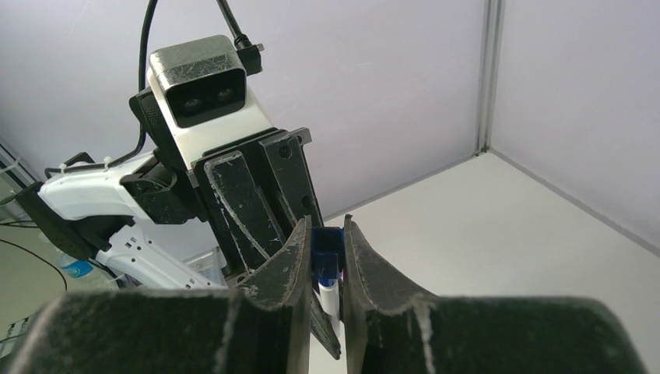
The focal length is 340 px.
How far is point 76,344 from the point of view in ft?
0.100

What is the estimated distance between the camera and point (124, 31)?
55.1cm

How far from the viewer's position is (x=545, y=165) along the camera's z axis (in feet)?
2.652

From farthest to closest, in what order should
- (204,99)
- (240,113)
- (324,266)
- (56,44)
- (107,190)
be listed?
(56,44) → (107,190) → (240,113) → (204,99) → (324,266)

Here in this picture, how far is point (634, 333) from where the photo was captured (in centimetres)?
52.4

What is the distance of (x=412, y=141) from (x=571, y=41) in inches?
15.39

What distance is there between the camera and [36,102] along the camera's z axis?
559mm

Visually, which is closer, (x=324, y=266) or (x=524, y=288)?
(x=324, y=266)

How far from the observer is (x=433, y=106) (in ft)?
2.831

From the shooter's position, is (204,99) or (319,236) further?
(204,99)

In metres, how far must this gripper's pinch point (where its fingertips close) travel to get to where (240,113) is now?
0.097

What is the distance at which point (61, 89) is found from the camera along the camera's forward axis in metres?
0.563

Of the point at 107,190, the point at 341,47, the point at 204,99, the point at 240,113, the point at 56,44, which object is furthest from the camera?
the point at 341,47

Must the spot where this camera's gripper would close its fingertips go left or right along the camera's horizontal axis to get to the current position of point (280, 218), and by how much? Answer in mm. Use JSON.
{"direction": "left", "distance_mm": 29}

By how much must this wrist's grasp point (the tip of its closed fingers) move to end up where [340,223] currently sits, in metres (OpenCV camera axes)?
(0.021, 0.074, 0.701)

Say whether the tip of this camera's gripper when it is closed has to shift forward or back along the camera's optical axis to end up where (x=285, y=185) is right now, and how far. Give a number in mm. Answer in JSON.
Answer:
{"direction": "forward", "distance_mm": 44}

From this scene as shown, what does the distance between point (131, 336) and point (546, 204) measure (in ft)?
2.916

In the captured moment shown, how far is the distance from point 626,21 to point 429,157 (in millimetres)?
490

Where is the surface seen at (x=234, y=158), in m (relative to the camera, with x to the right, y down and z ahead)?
(-0.054, -0.016, 0.183)

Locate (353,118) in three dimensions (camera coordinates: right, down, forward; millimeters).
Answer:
(50, -165, 800)

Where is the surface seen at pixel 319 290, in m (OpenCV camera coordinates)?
(-0.007, 0.052, 0.168)

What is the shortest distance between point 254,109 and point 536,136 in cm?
80.7

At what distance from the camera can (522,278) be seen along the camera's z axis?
63.2 centimetres

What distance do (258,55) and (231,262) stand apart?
0.431 feet

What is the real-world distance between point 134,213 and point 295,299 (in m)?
0.360

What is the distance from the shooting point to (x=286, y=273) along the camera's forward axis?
0.087 m

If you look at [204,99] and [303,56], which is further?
[303,56]
